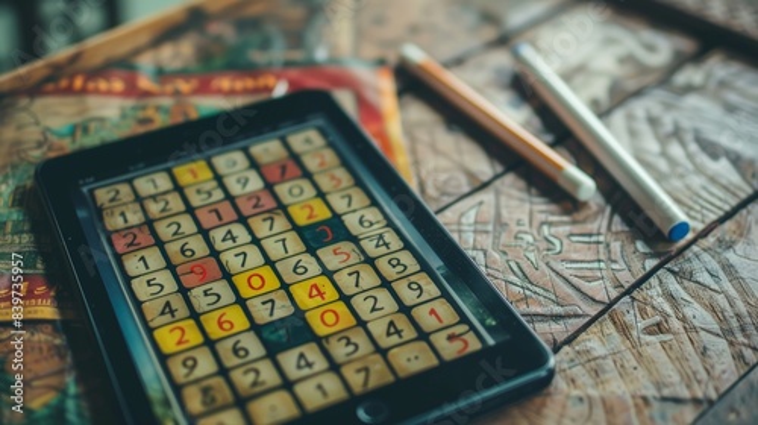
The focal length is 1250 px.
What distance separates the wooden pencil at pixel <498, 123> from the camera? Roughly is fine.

63 centimeters

